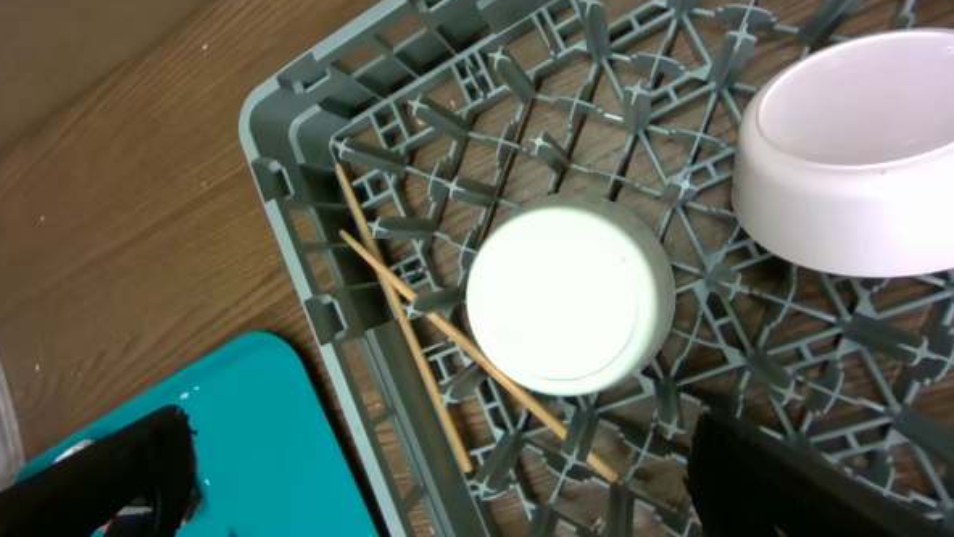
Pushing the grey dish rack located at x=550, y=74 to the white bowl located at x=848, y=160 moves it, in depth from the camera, closer
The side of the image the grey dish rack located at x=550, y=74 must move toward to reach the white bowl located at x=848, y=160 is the right.
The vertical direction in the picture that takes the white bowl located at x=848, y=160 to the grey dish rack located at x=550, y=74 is up.
